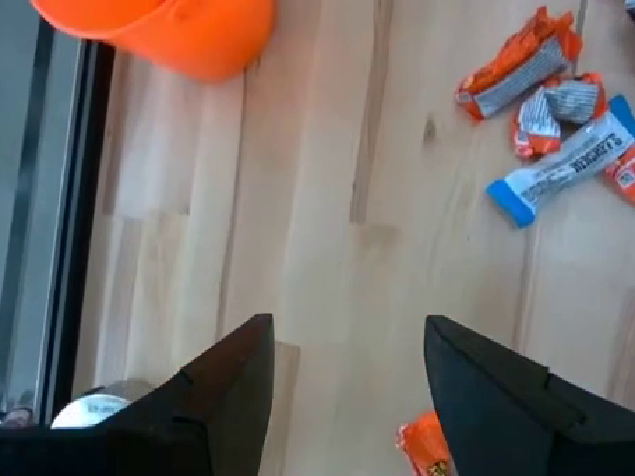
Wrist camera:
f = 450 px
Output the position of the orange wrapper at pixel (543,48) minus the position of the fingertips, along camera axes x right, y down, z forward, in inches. (5.1, -5.6, 6.2)
